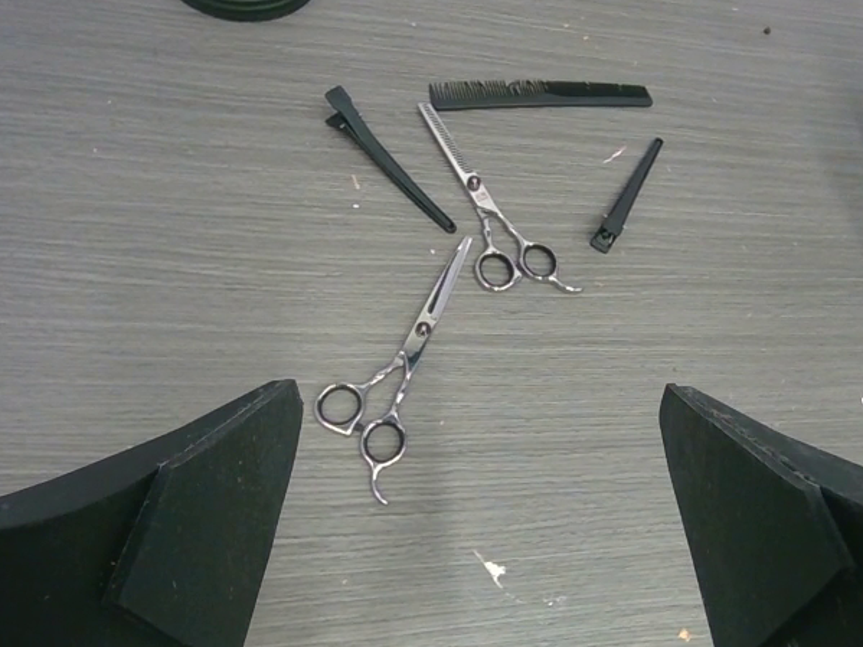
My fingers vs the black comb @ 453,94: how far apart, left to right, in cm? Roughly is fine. left: 2
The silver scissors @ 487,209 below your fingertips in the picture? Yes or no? No.
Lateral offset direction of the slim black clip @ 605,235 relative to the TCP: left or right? right
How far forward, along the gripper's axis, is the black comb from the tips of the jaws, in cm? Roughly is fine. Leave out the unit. 32
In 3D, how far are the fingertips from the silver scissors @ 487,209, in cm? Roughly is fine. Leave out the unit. 27
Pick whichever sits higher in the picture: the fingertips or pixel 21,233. Pixel 21,233.
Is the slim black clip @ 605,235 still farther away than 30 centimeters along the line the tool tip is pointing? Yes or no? No.
